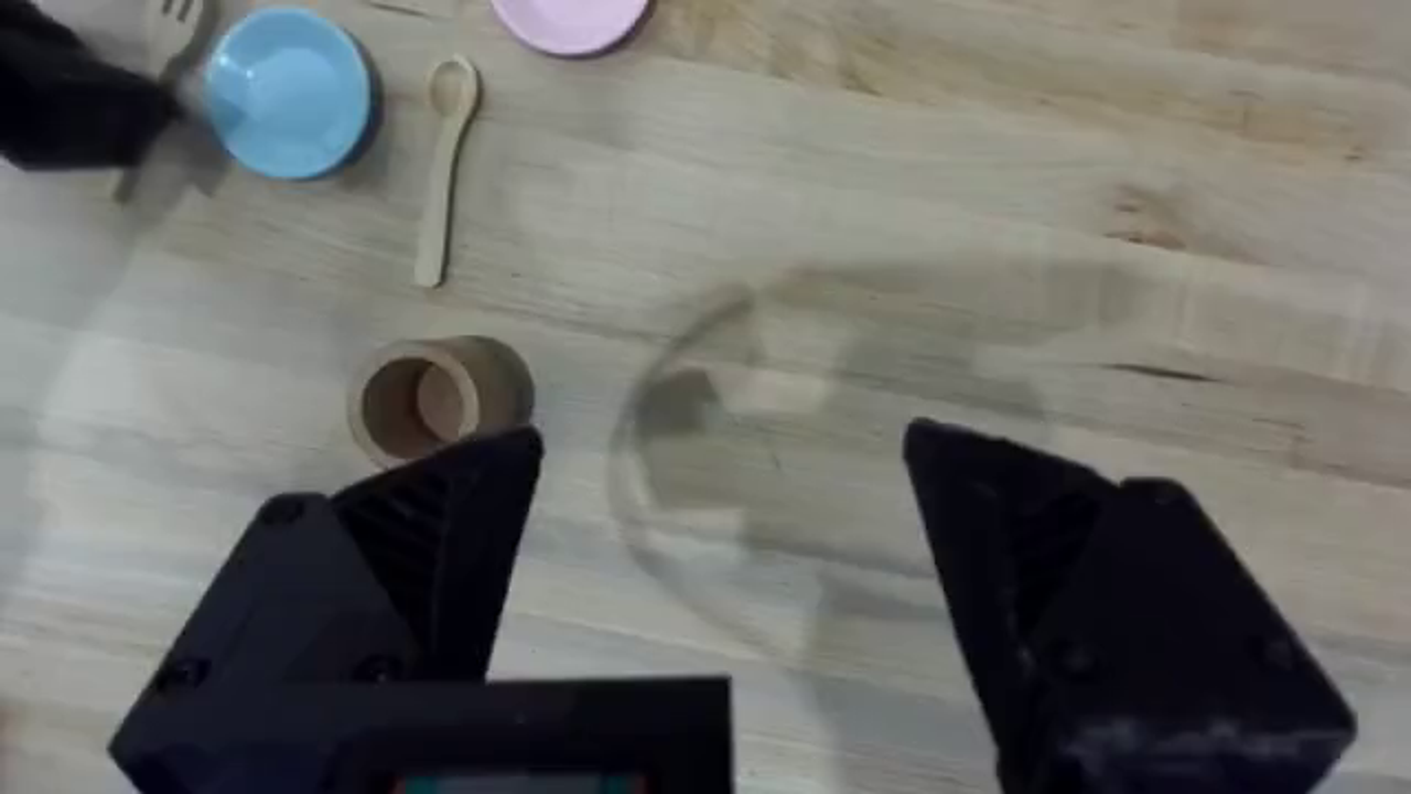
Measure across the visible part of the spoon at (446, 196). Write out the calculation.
True size ≈ 11.1 cm
Edges: (440, 286), (457, 53)
Size in pixels = sqrt((457 - 440)^2 + (286 - 53)^2) = 234 px
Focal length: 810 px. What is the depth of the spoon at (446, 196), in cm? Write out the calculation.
Distance from the camera = focal length * true size / size in pixels = 810 * 11.1 / 234 = 38.4 cm
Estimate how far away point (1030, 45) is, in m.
0.375
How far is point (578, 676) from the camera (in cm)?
40.9
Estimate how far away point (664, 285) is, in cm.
39.0
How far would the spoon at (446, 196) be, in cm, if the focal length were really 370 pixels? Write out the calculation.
Distance from the camera = focal length * true size / size in pixels = 370 * 11.1 / 234 = 17.6 cm
